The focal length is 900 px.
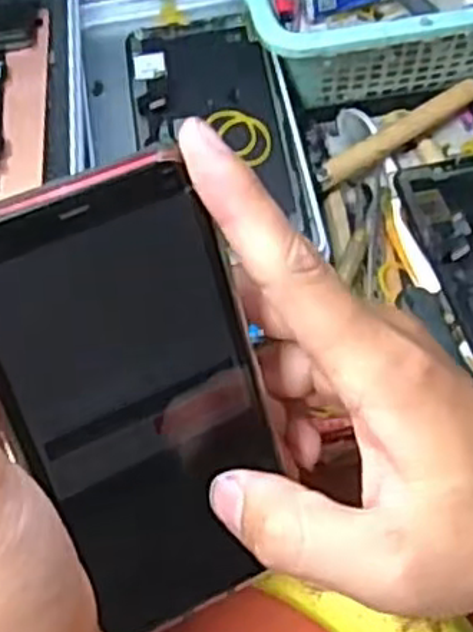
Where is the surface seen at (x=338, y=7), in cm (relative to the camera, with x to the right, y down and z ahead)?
(5.3, -16.0, 46.1)

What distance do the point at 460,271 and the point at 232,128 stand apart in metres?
0.13

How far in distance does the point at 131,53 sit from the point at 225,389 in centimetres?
24.9

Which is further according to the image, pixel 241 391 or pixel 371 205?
pixel 371 205

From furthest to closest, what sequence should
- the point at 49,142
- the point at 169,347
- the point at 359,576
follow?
1. the point at 49,142
2. the point at 169,347
3. the point at 359,576

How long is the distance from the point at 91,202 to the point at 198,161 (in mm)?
31

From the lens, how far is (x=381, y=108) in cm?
46.8

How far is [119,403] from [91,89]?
245mm

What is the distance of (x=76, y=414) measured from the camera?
261mm

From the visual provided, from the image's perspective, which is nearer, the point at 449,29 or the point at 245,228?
the point at 245,228

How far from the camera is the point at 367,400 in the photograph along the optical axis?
0.26m

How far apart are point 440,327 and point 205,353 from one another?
0.15 meters

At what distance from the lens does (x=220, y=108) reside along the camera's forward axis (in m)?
0.44

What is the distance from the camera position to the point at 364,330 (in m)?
0.25

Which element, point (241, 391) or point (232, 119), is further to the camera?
point (232, 119)

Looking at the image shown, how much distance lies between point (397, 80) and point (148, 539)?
27.4 cm

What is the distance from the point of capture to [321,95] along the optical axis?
459mm

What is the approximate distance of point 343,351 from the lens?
0.25m

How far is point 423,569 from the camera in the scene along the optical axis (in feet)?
0.80

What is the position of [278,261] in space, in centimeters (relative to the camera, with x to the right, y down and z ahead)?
(1.2, -1.5, 24.5)

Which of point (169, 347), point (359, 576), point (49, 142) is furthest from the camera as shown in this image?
point (49, 142)

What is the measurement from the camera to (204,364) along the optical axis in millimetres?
272

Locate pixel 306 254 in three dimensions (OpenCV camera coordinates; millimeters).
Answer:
(19, -17, 248)
